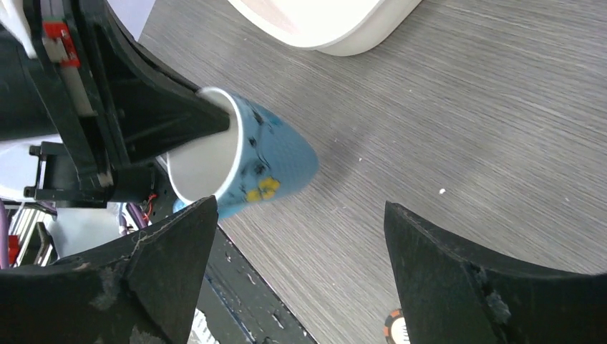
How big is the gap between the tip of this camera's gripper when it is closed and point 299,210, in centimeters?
18.8

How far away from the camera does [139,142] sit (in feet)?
0.67

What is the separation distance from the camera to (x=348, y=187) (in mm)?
308

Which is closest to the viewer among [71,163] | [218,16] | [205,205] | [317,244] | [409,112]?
[205,205]

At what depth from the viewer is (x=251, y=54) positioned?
403mm

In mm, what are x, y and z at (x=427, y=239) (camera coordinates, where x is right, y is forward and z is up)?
(38, 97, -21)

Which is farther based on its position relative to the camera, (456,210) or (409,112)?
(409,112)

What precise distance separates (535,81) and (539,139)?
0.149 feet

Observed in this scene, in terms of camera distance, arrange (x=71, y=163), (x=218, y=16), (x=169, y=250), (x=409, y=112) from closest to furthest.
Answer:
1. (x=169, y=250)
2. (x=409, y=112)
3. (x=71, y=163)
4. (x=218, y=16)

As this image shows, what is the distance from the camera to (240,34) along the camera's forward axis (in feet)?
1.38

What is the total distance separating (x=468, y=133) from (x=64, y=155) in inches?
16.83

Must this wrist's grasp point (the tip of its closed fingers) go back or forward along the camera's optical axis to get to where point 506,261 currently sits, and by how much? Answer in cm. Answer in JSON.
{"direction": "back", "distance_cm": 7.1}

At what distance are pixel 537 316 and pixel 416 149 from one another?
0.773ft

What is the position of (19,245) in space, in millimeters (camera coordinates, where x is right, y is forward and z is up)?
(-700, 751, -177)

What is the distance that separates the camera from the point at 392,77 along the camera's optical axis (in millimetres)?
297

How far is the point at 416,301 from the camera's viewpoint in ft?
0.35

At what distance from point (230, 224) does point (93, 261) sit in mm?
320

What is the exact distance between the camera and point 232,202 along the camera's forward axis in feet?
0.66

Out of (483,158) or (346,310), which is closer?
(483,158)

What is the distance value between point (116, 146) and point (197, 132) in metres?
0.06

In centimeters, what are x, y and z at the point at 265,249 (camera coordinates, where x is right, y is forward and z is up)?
(-4.6, 35.4, -8.7)

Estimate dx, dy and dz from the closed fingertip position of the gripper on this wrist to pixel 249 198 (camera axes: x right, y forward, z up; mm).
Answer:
(-35, 60, -1)

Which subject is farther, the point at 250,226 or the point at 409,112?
the point at 250,226

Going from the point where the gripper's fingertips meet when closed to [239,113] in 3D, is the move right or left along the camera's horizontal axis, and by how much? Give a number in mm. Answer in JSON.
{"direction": "left", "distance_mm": 38}

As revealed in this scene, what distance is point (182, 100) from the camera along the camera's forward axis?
0.661ft

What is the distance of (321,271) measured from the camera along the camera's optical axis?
312mm

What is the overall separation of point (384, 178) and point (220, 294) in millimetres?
247
